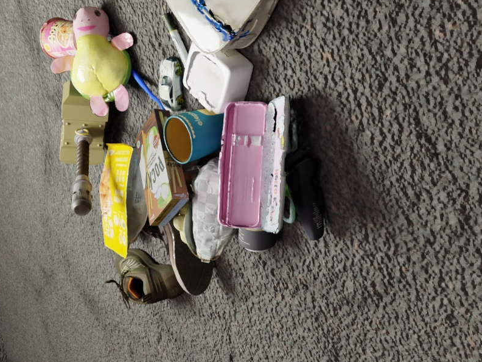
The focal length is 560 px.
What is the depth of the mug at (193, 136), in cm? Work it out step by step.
Edge pixels: (163, 135), (221, 135)
Actual size parallel to the image plane ≈ 10.1 cm
Size in pixels = 221 − 163 = 58 px
Distance = focal length × actual size ÷ size in pixels = 560 × 10.1 ÷ 58 = 97.5 cm
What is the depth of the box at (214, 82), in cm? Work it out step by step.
Edge pixels: (183, 77), (251, 77)
Actual size parallel to the image plane ≈ 11.3 cm
Size in pixels = 251 − 183 = 68 px
Distance = focal length × actual size ÷ size in pixels = 560 × 11.3 ÷ 68 = 93.1 cm
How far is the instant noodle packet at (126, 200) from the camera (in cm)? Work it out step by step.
Edge pixels: (115, 143), (125, 256)
Actual size parallel to the image plane ≈ 23.6 cm
Size in pixels = √((125 − 115)² + (256 − 143)²) = 113 px
Distance = focal length × actual size ÷ size in pixels = 560 × 23.6 ÷ 113 = 117.0 cm
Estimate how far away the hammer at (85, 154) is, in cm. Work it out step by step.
Edge pixels: (84, 97), (80, 215)
Actual size parallel to the image plane ≈ 25.1 cm
Size in pixels = √((84 − 80)² + (215 − 97)²) = 118 px
Distance = focal length × actual size ÷ size in pixels = 560 × 25.1 ÷ 118 = 119.1 cm
